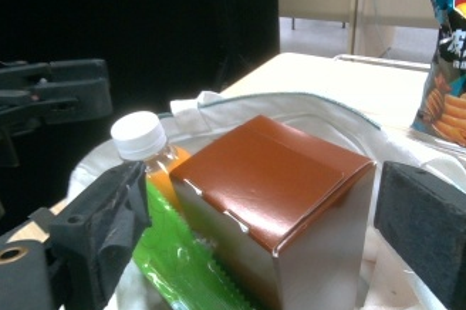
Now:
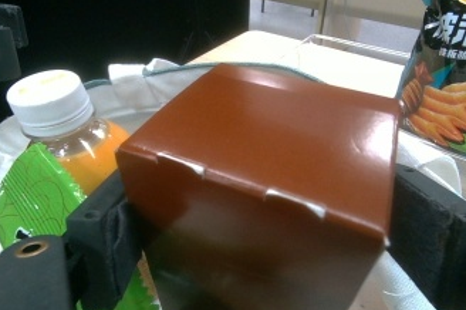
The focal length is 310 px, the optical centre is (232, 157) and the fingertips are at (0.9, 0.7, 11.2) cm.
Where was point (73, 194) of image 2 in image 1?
[164, 207]
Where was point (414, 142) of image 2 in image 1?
[417, 147]
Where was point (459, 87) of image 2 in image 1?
out of view
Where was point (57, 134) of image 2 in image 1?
[143, 158]
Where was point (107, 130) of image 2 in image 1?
[175, 153]
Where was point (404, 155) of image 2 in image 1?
[409, 157]
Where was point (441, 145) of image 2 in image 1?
out of view
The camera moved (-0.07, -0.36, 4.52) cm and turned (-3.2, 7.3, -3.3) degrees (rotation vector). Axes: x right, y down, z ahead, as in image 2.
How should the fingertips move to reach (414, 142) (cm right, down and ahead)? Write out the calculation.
Match in image 1: (417, 147)
Lens distortion: small
Corrected for the turn = (417, 147) rotated by (3.2, -7.3, 3.3) degrees = (368, 140)
Parallax in x = 368 - 414 = -46 px
Pixels from centre = 368 - 232 = 136 px
Depth = (focal length * move right - pixels from centre * move ahead) / parallax = (310 * (-0.07) - 136 * 4.52) / (-46) = (-21.7 - 614.72) / (-46) = -636.42 / (-46) = 13.8 cm
Right of the camera = (x - centre x) * depth / focal length = (414 - 232) * 13.8 / 310 = 8.1 cm
Down from the camera = (y - centre y) * depth / focal length = (142 - 157) * 13.8 / 310 = -0.7 cm
From the fingertips = (right, down, depth) - fingertips = (8.1, -0.7, 13.8) - (0.9, 0.7, 11.2) = (7.2, -1.4, 2.6) cm
Is that point where the fingertips would close? no
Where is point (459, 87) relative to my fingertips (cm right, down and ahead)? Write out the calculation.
Match in image 1: out of view, so can't triangulate
Depth by eye: about 24.4 cm
Right of the camera = (x - centre x) * depth / focal length = (459 - 232) * 24.4 / 310 = 17.9 cm
Down from the camera = (y - centre y) * depth / focal length = (87 - 157) * 24.4 / 310 = -5.5 cm
From the fingertips = (right, down, depth) - fingertips = (17.9, -5.5, 24.4) - (0.9, 0.7, 11.2) = (17.0, -6.2, 13.2) cm
Is that point where the fingertips would close? no
